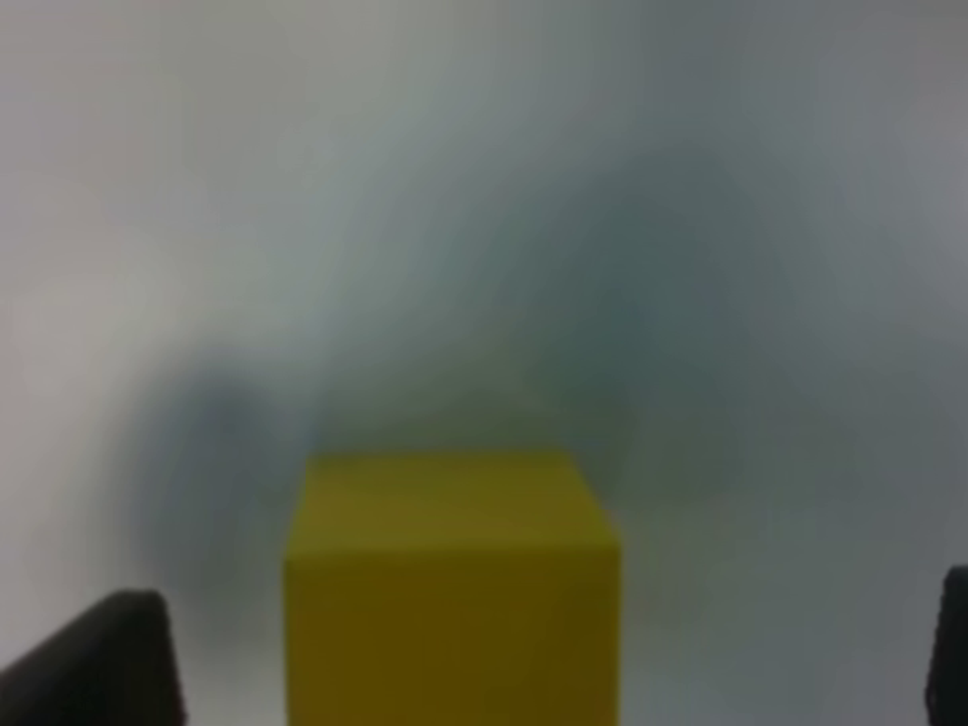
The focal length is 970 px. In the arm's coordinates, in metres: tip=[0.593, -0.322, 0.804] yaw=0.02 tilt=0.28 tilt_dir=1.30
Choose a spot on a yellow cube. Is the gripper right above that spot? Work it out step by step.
Yellow cube: pixel (452, 605)
Spot straight below the gripper: (532, 624)
Offset right in the image ≈ -0.011 m
Offset up in the image ≈ 0.006 m
Image right, in the arm's axes = (cos(yaw), sin(yaw)) = (cos(0.02), sin(0.02)) = (1.000, 0.020)
Image up, in the arm's axes = (-sin(yaw), cos(yaw)) = (-0.020, 1.000)
Move = offset right · image right + offset up · image up = -0.011 · (1.000, 0.020) + 0.006 · (-0.020, 1.000) = (-0.011, 0.006) m
Target = tip + move = (0.593, -0.322) + (-0.011, 0.006) = (0.582, -0.316) m
Distance to move = √((-0.011)² + 0.006²) = 0.013 m
Lined up (within 0.02 m)? 0.013 < 0.02, so yes
